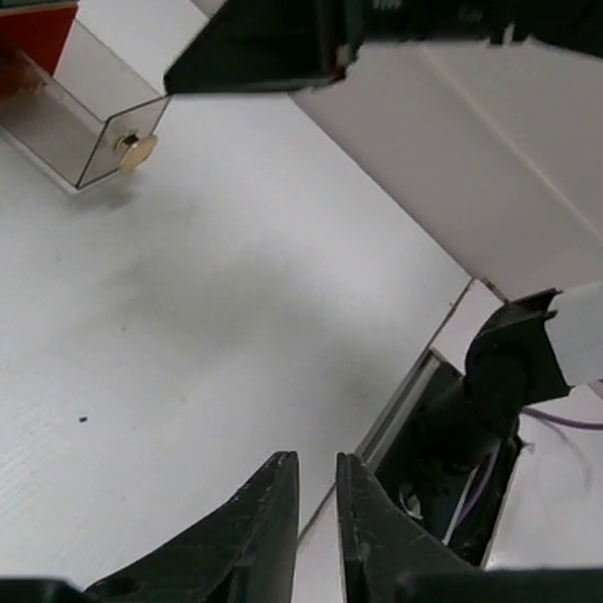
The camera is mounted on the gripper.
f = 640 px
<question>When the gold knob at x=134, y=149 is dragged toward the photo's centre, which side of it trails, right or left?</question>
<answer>Left</answer>
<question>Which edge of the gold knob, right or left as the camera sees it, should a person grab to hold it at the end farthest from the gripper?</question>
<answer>Left</answer>
